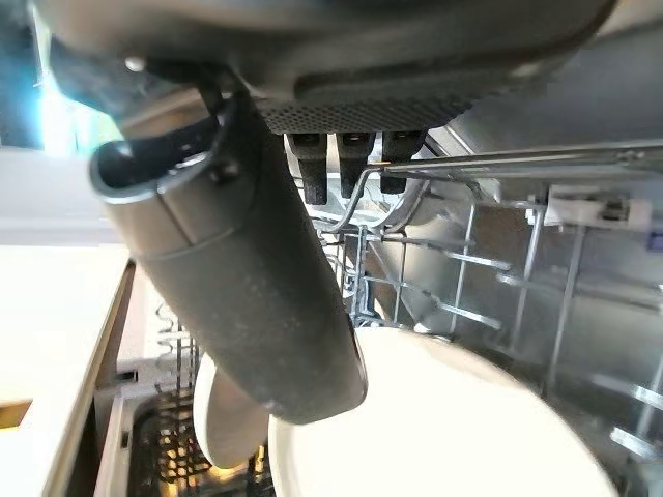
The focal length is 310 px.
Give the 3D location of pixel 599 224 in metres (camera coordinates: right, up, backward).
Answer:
(0.123, 0.016, -0.143)

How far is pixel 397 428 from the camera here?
183 mm

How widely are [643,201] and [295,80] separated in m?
0.158

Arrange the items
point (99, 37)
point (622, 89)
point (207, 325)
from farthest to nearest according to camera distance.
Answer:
1. point (622, 89)
2. point (207, 325)
3. point (99, 37)

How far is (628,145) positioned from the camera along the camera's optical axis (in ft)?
0.341

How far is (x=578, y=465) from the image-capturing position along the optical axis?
11.7 cm

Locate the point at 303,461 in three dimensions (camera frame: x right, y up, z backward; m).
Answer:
(-0.020, -0.147, -0.227)

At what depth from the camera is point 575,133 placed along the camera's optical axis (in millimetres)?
153

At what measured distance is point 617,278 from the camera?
14.0 centimetres

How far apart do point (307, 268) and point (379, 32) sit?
0.042m

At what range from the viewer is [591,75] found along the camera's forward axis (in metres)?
0.139

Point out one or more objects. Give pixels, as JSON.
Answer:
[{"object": "large plate", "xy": [447, 414]}]

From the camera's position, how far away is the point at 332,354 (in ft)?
0.255

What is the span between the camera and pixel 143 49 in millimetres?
43

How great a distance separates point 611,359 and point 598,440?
41 mm

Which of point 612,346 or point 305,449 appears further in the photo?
point 305,449

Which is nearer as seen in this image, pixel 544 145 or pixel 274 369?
pixel 274 369

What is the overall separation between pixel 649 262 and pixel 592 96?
3.08 inches
